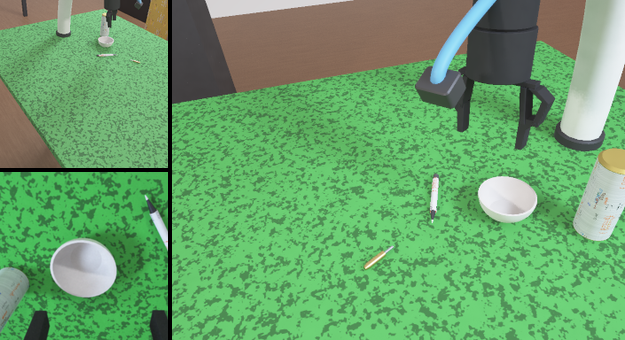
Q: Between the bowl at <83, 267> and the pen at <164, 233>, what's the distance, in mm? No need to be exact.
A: 123 mm
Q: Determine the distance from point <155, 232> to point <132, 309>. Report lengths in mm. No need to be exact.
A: 139 mm
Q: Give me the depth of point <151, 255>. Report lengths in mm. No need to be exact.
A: 276 mm
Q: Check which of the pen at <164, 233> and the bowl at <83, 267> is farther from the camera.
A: The bowl
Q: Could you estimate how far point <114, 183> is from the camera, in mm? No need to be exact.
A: 239 mm
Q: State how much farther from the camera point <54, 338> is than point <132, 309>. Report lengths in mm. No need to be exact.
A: 58 mm
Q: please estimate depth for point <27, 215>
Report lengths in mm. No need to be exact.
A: 274 mm
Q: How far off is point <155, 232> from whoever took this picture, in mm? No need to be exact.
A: 260 mm
